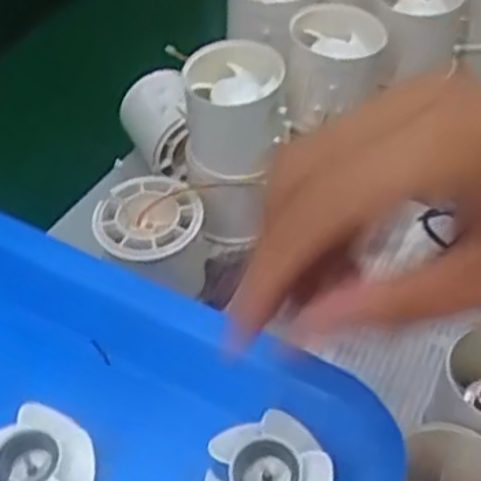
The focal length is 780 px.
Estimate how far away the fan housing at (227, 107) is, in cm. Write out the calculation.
Edge pixels: (233, 39), (233, 176)
Physical size ≈ 7.1 cm
Size in the image = 176 − 39 = 137 px
Depth = focal length × physical size ÷ size in the image = 780 × 7.1 ÷ 137 = 40.4 cm
